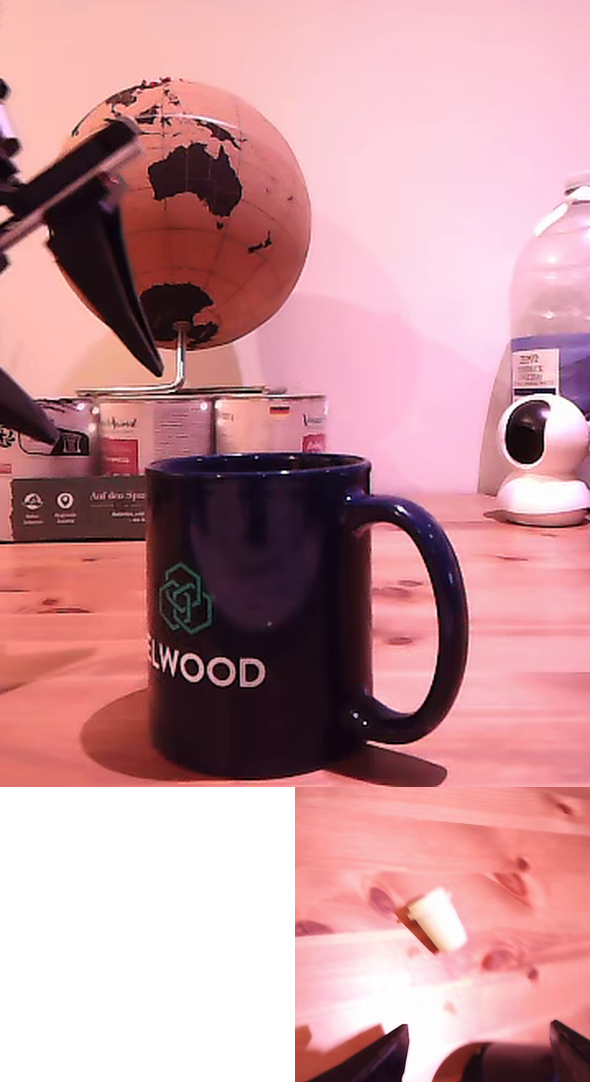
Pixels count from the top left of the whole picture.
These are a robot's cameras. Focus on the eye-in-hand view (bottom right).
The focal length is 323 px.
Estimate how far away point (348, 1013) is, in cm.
21.7
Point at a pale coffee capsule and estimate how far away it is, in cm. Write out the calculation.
Position in the image: (437, 918)
Edges: (425, 896), (451, 950)
Span in the image = √((451 − 425)² + (950 − 896)²) = 60 px
Physical span ≈ 4.5 cm
Distance from the camera = focal length × physical span ÷ span in the image = 323 × 4.5 ÷ 60 = 24.2 cm
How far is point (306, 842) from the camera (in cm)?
22.5
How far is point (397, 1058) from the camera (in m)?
0.116
